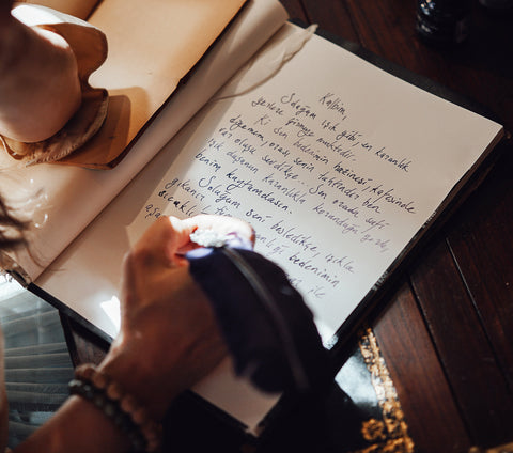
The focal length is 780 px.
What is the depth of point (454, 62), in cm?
48.7
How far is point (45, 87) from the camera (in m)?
0.424
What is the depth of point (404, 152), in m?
0.455
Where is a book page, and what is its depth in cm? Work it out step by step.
Location: (290, 184)
Edges: (56, 296), (456, 107)
Span in pixels = sqrt((456 - 56)**2 + (296 - 107)**2) = 442 px
Actual span ~ 26.0 cm
Depth = focal length * actual span / span in pixels = 780 * 26.0 / 442 = 45.9 cm
